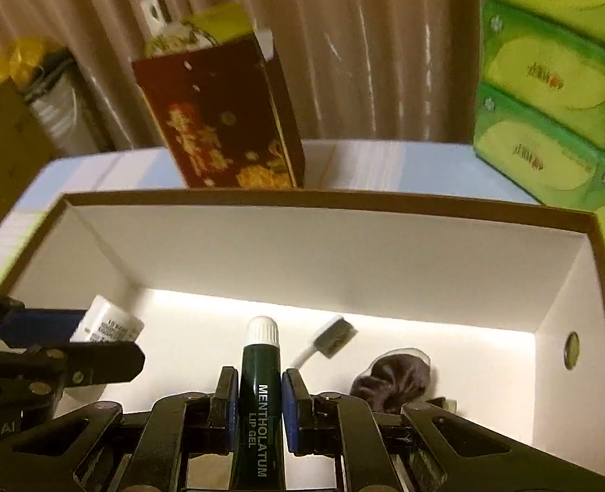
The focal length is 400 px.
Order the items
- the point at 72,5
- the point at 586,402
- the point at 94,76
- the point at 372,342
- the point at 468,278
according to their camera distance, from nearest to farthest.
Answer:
the point at 586,402 → the point at 468,278 → the point at 372,342 → the point at 72,5 → the point at 94,76

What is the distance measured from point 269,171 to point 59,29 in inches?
54.05

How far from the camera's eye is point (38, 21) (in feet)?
3.629

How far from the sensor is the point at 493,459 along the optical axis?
62 millimetres

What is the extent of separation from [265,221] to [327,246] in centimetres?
3.7

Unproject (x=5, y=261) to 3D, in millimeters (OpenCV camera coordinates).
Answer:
(-357, 11, 396)

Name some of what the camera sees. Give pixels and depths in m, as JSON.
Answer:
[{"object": "toothbrush", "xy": [327, 336], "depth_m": 0.259}, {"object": "dark scrunchie", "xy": [396, 377], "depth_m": 0.207}]

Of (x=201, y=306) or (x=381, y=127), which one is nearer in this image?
(x=201, y=306)

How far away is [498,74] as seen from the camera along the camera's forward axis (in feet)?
0.951

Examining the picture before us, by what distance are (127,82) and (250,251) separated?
1.322 meters

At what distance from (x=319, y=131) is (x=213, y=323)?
1184 millimetres

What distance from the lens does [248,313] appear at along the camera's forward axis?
291mm

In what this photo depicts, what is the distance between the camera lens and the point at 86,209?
0.256 m

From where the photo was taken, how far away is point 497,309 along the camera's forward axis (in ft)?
0.753

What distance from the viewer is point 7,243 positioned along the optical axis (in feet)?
1.369

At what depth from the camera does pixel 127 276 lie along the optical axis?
31.6 cm

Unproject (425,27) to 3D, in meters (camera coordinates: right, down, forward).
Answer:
(0.363, -0.623, 1.005)

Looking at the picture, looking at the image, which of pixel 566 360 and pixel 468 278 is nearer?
pixel 566 360
